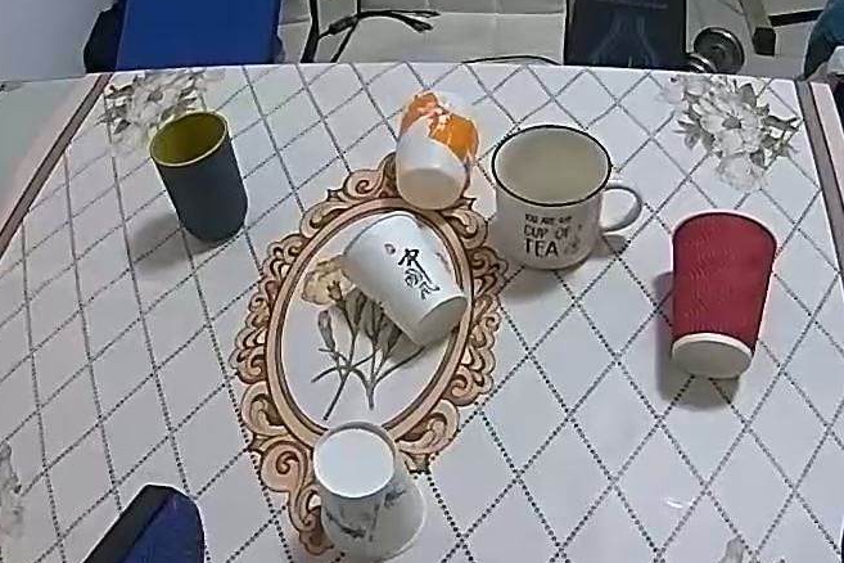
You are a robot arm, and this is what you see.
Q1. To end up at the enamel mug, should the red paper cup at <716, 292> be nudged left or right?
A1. left

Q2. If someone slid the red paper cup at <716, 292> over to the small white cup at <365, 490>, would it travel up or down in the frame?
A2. down

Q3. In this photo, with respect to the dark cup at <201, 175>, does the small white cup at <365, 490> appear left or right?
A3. right

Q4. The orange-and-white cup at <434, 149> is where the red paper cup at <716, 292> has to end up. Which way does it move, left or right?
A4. left

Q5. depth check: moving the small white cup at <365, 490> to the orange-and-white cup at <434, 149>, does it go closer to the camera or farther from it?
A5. farther

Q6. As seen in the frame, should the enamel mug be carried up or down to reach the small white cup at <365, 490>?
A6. down

